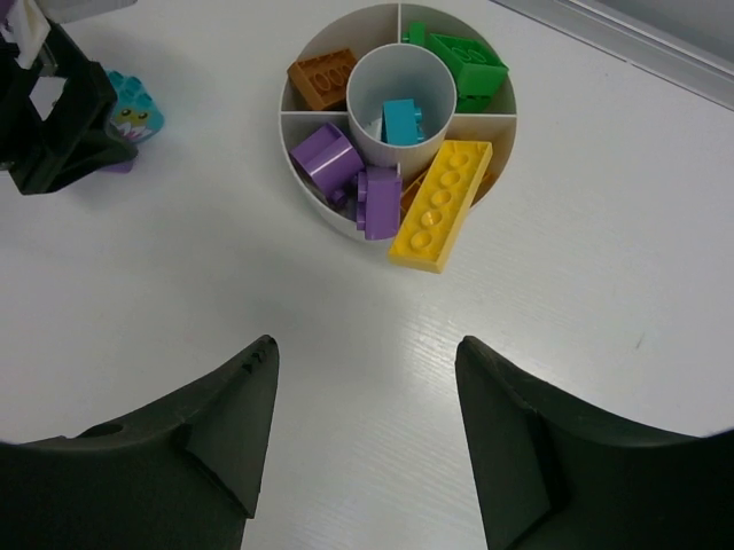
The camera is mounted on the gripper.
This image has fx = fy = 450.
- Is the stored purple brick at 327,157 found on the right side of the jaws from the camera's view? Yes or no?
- no
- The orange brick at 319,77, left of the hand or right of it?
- left
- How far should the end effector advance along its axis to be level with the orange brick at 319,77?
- 20.3 cm
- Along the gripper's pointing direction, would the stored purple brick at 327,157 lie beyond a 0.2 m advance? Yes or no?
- no
